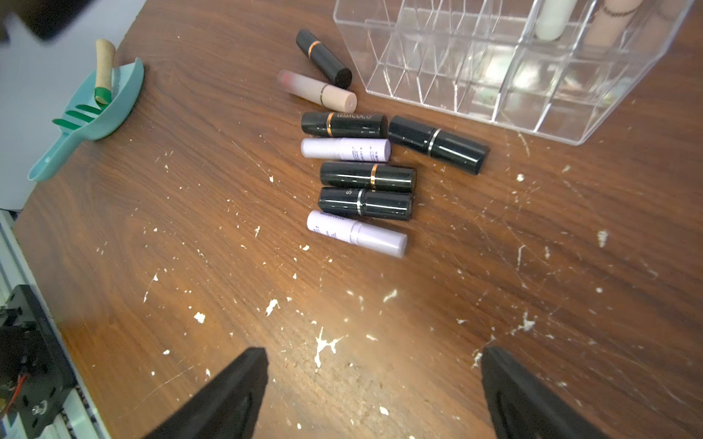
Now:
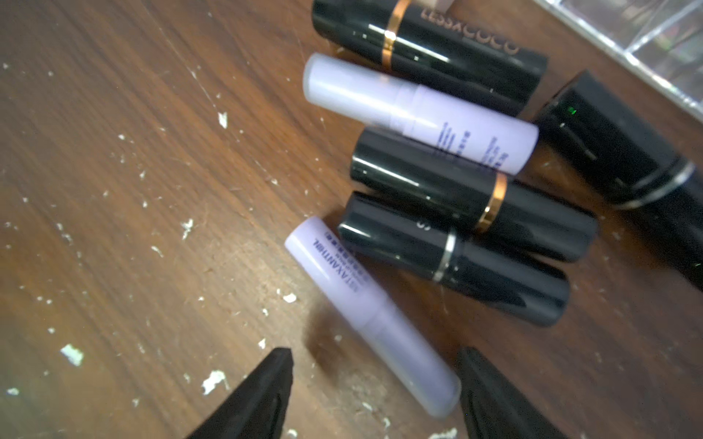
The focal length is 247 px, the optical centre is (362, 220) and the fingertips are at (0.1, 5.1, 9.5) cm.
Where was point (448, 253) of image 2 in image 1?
[359, 199]
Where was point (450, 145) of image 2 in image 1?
[358, 157]
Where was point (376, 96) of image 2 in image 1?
[328, 146]
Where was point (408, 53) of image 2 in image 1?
[336, 128]
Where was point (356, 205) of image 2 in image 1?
[324, 190]
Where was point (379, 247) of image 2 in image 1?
[337, 206]
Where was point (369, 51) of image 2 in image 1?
[323, 132]
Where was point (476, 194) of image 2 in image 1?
[367, 171]
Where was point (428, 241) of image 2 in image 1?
[352, 197]
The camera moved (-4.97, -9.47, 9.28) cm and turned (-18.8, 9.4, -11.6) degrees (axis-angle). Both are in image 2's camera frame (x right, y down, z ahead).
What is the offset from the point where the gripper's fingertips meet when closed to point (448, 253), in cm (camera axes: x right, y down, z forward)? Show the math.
Match in image 1: (359, 199)
Lens distortion: small
With the camera's turn undone = (359, 199) rotated by (18.8, -9.4, 11.6) degrees = (329, 107)
Parallax in y = 107 - 253 = -146 px
Pixels from centre = 107 - 220 = -113 px
Depth = (focal length * move down - pixels from centre * move ahead) / parallax = (247 * (-9.47) - (-113) * 9.28) / (-146) = (-2339.09 - (-1048.64)) / (-146) = -1290.45 / (-146) = 8.8 cm
Right of the camera = (x - centre x) * depth / focal length = (448 - 362) * 8.8 / 247 = 3.1 cm
Down from the camera = (y - centre y) * depth / focal length = (253 - 220) * 8.8 / 247 = 1.2 cm
From the fingertips = (right, down, depth) - fingertips = (3.1, 1.2, 8.8) - (0.1, 5.1, 9.5) = (3.0, -3.9, -0.7) cm
Would closing now pinch that exact spot? no
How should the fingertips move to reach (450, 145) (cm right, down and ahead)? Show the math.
Match in image 1: (358, 157)
Lens distortion: small
With the camera's turn undone = (358, 157) rotated by (18.8, -9.4, 11.6) degrees = (337, 54)
Parallax in x = 337 - 450 = -113 px
Pixels from centre = 337 - 362 = -25 px
Depth = (focal length * move right - pixels from centre * move ahead) / parallax = (247 * (-4.97) - (-25) * 9.28) / (-113) = (-1227.59 - (-232)) / (-113) = -995.59 / (-113) = 8.8 cm
Right of the camera: about 3.1 cm
Down from the camera: about -2.5 cm
From the fingertips = (right, down, depth) - fingertips = (3.1, -2.5, 8.8) - (0.1, 5.1, 9.5) = (3.0, -7.6, -0.7) cm
Would closing now pinch that exact spot? no
